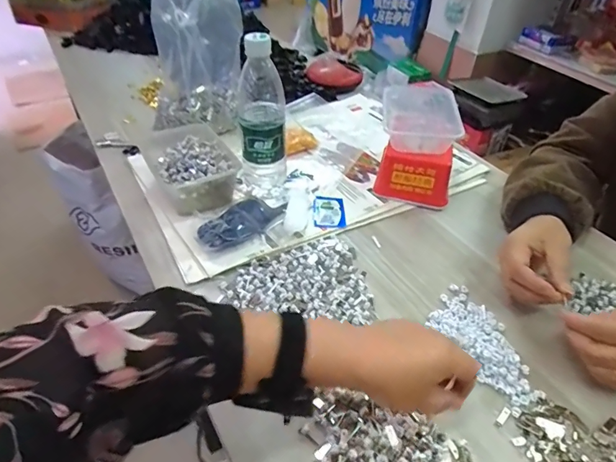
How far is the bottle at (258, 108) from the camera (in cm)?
57.3
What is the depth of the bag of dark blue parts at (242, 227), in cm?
57.9
